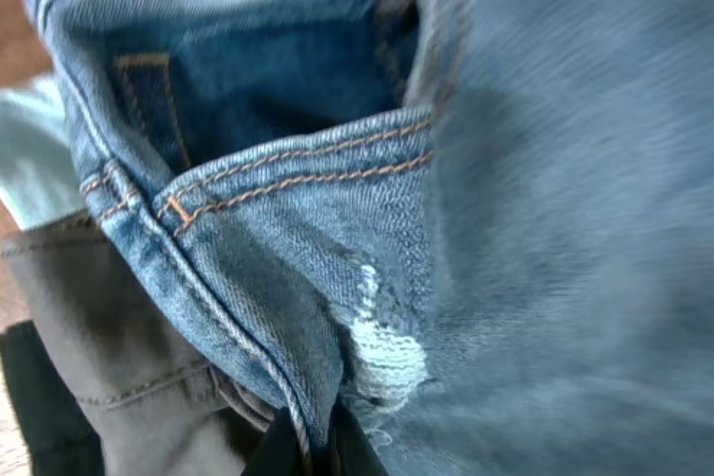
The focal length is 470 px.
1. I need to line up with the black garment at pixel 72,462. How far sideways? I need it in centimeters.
6.7 left
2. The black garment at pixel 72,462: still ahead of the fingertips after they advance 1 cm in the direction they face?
Yes
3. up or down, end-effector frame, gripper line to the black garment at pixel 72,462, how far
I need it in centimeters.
3.6 down
